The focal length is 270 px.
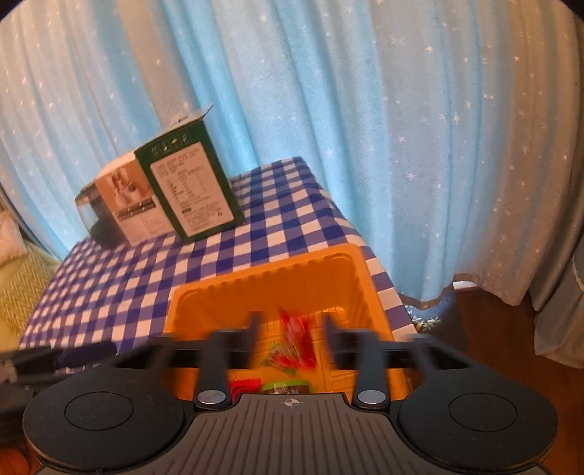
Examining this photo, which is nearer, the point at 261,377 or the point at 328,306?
the point at 261,377

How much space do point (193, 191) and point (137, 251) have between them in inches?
8.93

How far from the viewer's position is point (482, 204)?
77.8 cm

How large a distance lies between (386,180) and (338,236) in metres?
0.451

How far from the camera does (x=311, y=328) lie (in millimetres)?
294

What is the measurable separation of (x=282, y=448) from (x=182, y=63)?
74.6cm

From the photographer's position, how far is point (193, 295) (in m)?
0.298

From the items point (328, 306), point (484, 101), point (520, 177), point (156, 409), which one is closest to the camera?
point (156, 409)

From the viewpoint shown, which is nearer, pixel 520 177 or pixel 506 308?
pixel 520 177

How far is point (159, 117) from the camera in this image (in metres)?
0.590

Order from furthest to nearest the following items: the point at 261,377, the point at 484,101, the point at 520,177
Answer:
1. the point at 520,177
2. the point at 484,101
3. the point at 261,377

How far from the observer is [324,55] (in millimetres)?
554

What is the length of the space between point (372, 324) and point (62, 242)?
5.262ft

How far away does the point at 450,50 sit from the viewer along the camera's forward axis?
44.9cm

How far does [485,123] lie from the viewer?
0.581 metres

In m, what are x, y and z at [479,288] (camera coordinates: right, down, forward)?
(0.882, 0.168, 1.052)

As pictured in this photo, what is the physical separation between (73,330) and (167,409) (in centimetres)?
53.9

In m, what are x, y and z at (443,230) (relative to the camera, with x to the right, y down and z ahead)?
(0.491, -0.071, 0.783)

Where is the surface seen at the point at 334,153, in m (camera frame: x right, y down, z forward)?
(0.122, -0.279, 0.729)

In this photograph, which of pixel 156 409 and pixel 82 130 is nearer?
pixel 156 409

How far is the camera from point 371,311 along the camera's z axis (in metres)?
0.216

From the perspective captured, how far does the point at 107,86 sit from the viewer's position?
22.77 inches

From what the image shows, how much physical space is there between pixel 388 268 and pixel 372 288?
2.586ft
